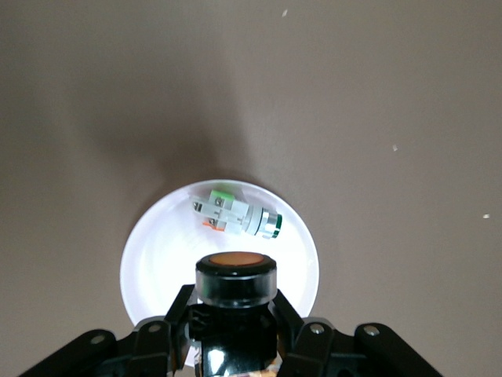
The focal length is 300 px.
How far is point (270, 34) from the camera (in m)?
0.28
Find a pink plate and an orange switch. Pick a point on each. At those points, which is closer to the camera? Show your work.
Pink plate: at (150, 259), depth ≈ 28.8 cm
Orange switch: at (236, 275), depth ≈ 12.1 cm
Compare the depths: 12.1 < 28.8
Closer: orange switch
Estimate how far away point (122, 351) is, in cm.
10.8
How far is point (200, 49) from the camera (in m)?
0.27
